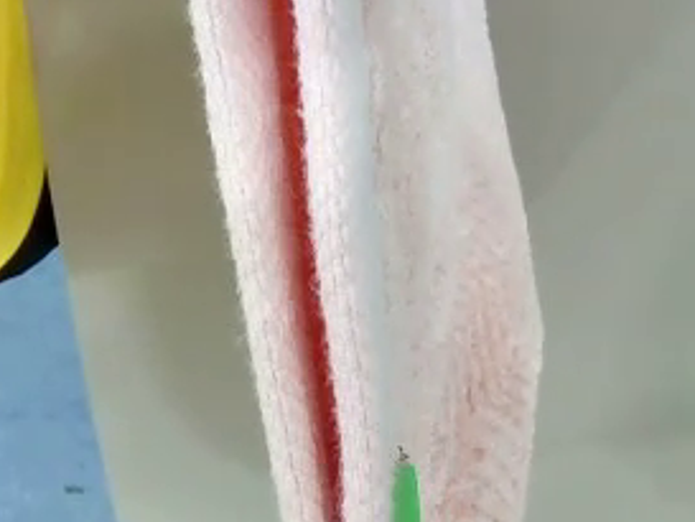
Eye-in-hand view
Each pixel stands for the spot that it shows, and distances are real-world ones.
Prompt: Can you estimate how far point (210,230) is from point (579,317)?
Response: 8.6 inches.

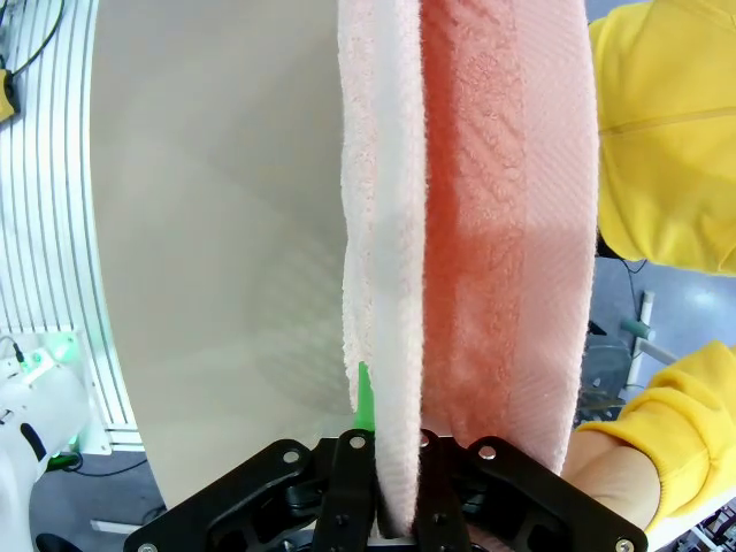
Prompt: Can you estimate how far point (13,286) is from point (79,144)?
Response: 10.9 inches.

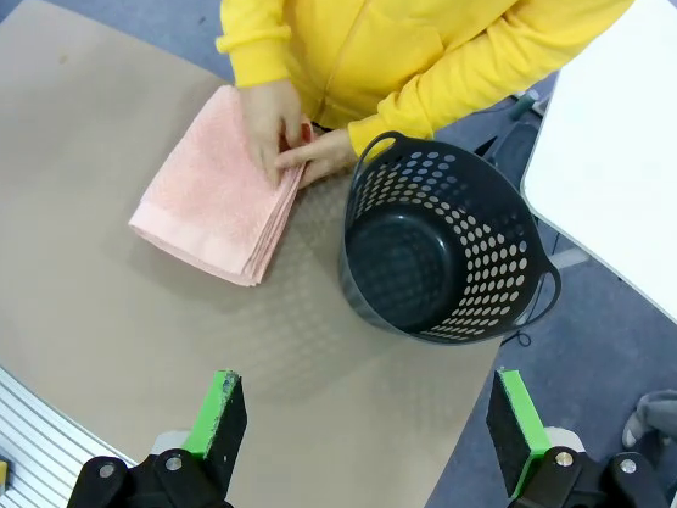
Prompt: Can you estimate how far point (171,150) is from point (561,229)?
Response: 27.9 inches.

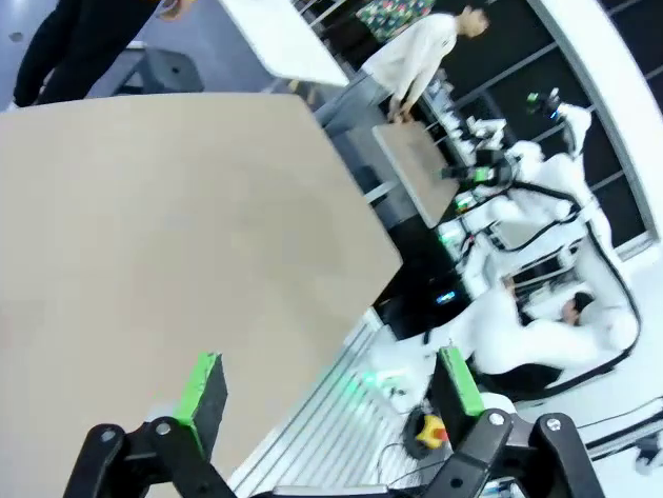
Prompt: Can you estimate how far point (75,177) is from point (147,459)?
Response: 19.0 inches.

